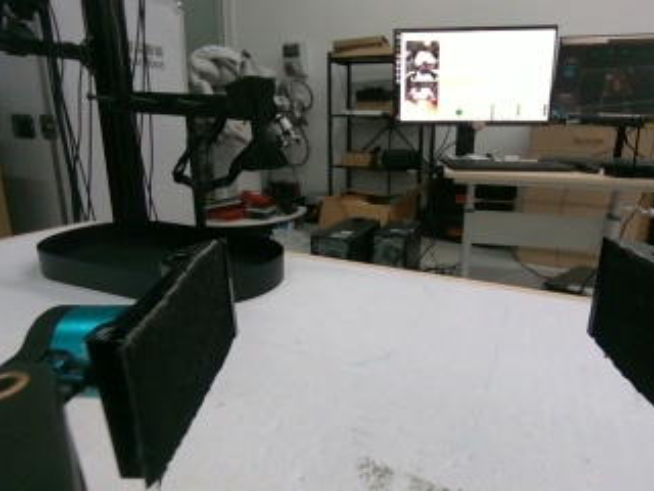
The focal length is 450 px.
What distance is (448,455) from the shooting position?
230 mm

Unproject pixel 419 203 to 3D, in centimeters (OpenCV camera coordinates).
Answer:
(63.5, -28.5, 298.2)

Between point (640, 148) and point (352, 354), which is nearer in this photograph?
point (352, 354)

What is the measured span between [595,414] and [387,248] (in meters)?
1.61

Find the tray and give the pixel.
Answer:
(152, 260)

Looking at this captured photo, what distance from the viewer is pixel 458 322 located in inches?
15.05

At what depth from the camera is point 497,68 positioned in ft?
5.35

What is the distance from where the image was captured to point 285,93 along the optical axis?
3310mm

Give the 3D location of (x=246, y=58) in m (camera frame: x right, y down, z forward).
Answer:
(-0.561, -1.317, 3.175)

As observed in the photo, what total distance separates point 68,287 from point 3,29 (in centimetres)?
113.2

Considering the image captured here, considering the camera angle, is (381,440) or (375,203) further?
(375,203)

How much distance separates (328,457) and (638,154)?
2.11 metres

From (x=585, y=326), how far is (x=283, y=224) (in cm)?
282.3

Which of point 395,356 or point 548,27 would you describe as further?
point 548,27

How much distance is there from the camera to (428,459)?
22.8 centimetres

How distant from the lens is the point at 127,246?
0.61 metres

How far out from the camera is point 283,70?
3.52 metres

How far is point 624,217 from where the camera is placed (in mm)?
2072
